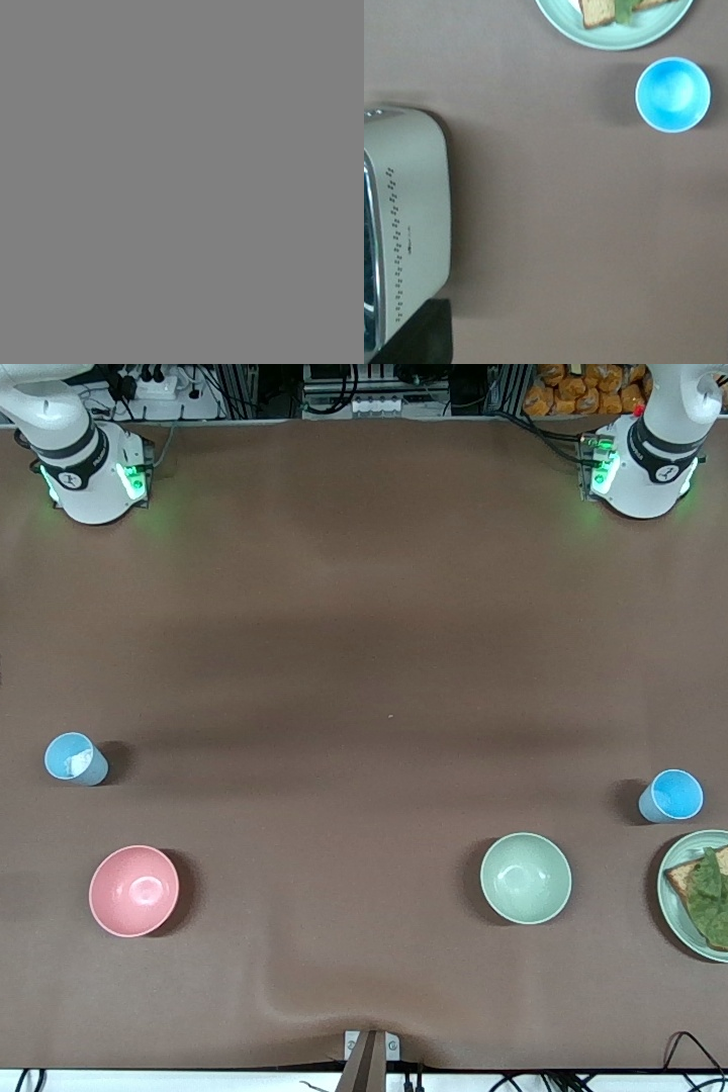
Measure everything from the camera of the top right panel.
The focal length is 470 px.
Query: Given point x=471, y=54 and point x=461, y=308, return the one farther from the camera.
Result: point x=461, y=308
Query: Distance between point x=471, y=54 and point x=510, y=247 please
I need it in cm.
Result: 25.5
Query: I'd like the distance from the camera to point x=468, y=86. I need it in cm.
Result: 60.5
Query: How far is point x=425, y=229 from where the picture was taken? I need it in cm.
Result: 57.0
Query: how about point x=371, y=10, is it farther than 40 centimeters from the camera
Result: yes
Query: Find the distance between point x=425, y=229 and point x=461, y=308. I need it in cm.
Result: 17.1
